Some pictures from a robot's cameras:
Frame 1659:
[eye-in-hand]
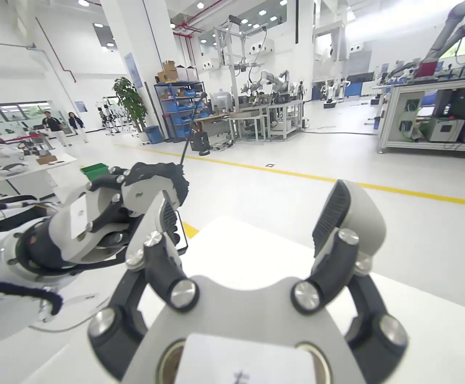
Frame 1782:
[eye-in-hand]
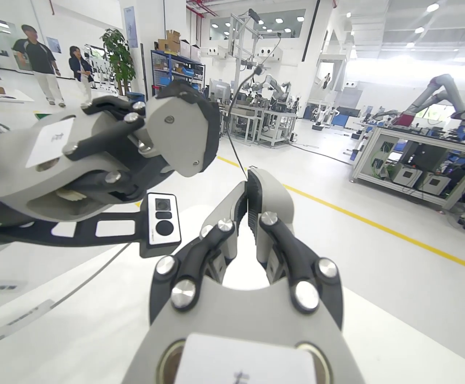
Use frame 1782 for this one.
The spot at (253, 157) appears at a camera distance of 10.2 ft.
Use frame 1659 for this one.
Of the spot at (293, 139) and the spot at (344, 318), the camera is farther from the spot at (293, 139).
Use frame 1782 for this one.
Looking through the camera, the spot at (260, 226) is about 0.3 ft away.
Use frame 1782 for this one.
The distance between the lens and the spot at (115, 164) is 0.3 ft.
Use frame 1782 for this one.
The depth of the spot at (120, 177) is 0.3 ft.
